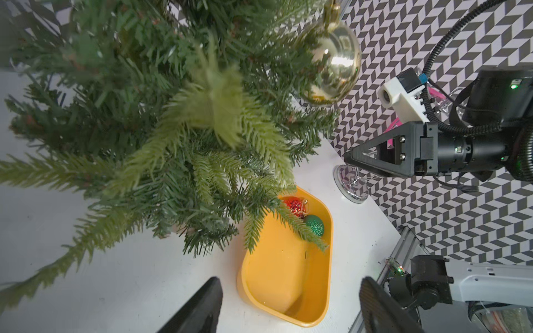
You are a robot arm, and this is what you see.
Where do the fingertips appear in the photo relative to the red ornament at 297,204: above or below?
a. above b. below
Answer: b. below
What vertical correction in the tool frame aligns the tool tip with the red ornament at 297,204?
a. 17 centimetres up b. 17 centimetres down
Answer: b. 17 centimetres down
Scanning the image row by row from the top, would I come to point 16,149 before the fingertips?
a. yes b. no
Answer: a. yes
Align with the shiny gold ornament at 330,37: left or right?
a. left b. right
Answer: b. right
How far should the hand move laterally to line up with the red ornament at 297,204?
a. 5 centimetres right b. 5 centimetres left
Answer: a. 5 centimetres right
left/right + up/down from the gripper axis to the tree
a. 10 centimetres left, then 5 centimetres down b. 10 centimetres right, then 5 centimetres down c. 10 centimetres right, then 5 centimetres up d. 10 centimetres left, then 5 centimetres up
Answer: d. 10 centimetres left, then 5 centimetres up
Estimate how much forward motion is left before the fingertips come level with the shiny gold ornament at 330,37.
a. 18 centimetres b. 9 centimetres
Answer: b. 9 centimetres
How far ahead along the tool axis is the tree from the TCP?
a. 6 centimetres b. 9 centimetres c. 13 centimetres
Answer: a. 6 centimetres
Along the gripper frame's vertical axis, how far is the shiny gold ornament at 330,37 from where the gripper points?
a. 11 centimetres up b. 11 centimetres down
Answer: a. 11 centimetres up
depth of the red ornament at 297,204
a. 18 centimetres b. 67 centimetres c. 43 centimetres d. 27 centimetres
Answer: c. 43 centimetres
